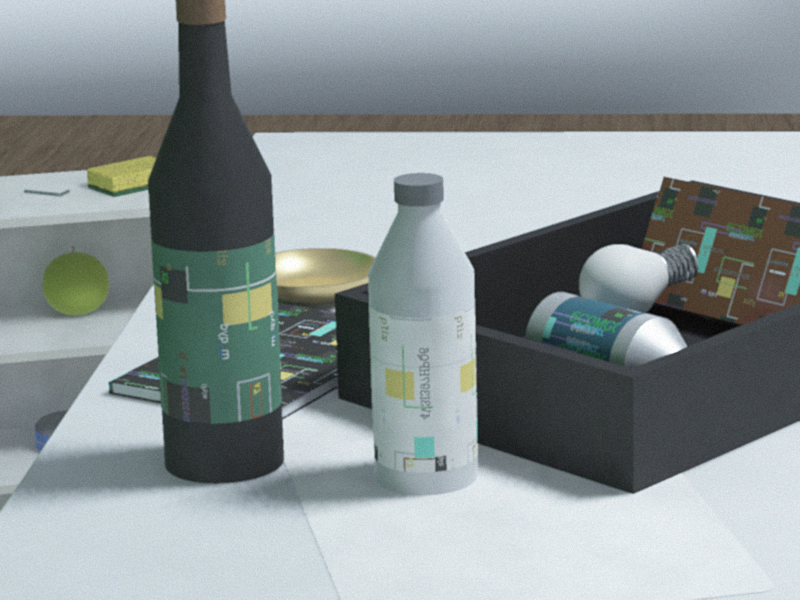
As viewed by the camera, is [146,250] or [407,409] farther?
[146,250]

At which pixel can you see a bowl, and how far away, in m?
(319, 273), 1.922 m

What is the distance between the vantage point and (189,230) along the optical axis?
4.838 ft

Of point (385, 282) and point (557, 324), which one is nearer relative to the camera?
point (385, 282)

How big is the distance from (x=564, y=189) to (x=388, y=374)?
719 mm

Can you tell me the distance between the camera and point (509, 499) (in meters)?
1.485

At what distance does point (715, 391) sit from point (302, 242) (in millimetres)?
585

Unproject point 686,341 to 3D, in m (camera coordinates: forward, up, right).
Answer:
(1.750, -0.030, 0.204)

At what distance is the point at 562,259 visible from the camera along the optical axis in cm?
178.4

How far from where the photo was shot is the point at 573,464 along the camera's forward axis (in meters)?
1.518

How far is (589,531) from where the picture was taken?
143.5 cm

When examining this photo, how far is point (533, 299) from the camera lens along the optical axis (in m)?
1.770

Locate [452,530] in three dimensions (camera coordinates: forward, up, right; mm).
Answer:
(1442, -135, 31)

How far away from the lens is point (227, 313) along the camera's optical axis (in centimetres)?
149.0

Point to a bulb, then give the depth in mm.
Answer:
(635,274), 1665 mm

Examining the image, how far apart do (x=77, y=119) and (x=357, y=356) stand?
15.660 feet

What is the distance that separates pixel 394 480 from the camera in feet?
4.918

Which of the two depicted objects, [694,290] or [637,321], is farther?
[694,290]

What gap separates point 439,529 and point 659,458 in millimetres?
151
